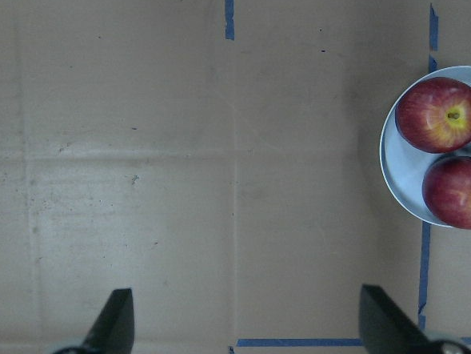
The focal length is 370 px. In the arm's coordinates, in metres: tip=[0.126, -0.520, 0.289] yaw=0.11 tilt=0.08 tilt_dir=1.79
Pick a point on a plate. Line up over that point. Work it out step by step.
Plate: pixel (404, 163)
Going straight down, the gripper lands at: (231, 204)
Error right in the picture ≈ 0.199 m
Error up in the picture ≈ 0.045 m
Picture right, in the arm's axes = (cos(yaw), sin(yaw)) = (cos(0.11), sin(0.11)) = (0.994, 0.110)
Picture up, in the arm's axes = (-sin(yaw), cos(yaw)) = (-0.110, 0.994)
Move = error right * picture right + error up * picture up = 0.199 * (0.994, 0.110) + 0.045 * (-0.110, 0.994) = (0.193, 0.067) m
New position = tip + move = (0.126, -0.520) + (0.193, 0.067) = (0.319, -0.453) m
Length of the move = sqrt(0.193^2 + 0.067^2) = 0.204 m
Lined up to begin with (within 0.02 m)? 0.204 >= 0.02, so no
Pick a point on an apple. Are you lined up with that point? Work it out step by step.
Apple: pixel (433, 113)
Going straight down, the gripper lands at: (231, 204)
Error right in the picture ≈ 0.197 m
Error up in the picture ≈ 0.097 m
Picture right, in the arm's axes = (cos(yaw), sin(yaw)) = (cos(0.11), sin(0.11)) = (0.994, 0.110)
Picture up, in the arm's axes = (-sin(yaw), cos(yaw)) = (-0.110, 0.994)
Move = error right * picture right + error up * picture up = 0.197 * (0.994, 0.110) + 0.097 * (-0.110, 0.994) = (0.185, 0.118) m
New position = tip + move = (0.126, -0.520) + (0.185, 0.118) = (0.311, -0.402) m
Length of the move = sqrt(0.185^2 + 0.118^2) = 0.219 m
Lined up (within 0.02 m)? 0.219 >= 0.02, so no
